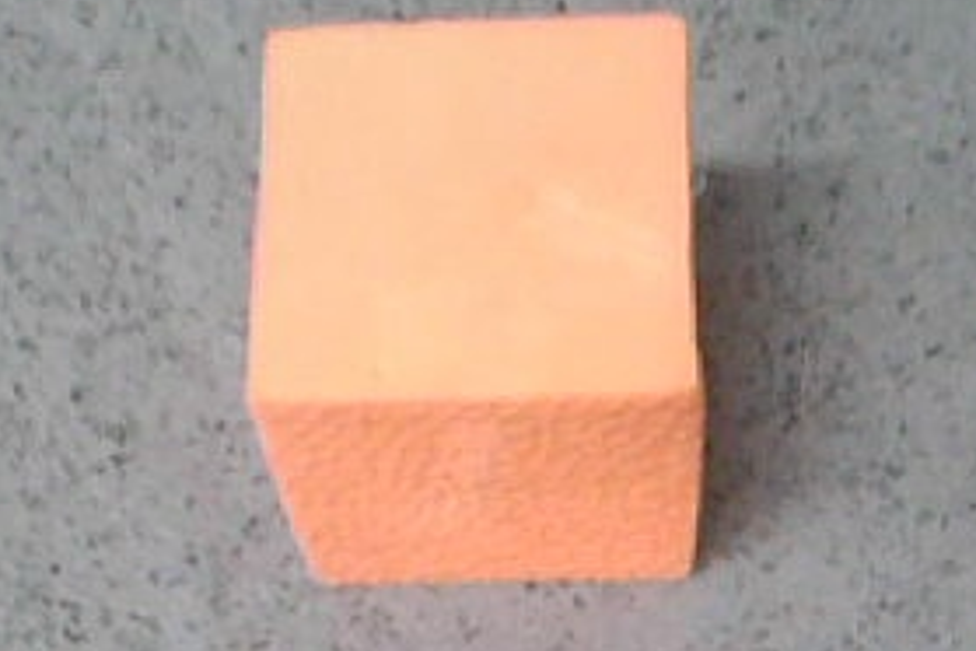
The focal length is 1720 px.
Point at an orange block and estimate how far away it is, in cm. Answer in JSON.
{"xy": [474, 386], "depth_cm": 21.9}
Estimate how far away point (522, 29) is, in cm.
24.4
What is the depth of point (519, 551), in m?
0.261
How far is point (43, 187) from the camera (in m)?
0.312
